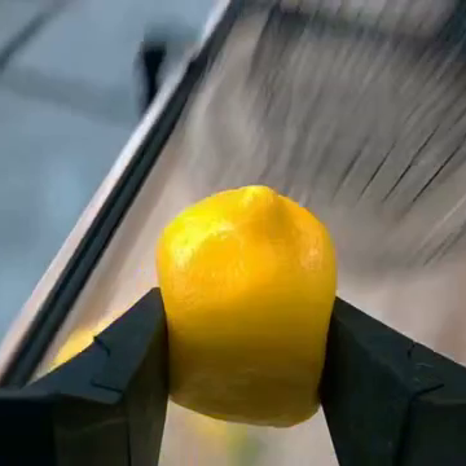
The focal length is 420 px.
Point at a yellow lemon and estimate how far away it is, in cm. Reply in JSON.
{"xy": [245, 304], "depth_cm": 8.2}
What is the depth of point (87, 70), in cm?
186.1
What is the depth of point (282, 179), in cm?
47.6
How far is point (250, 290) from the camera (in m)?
0.082
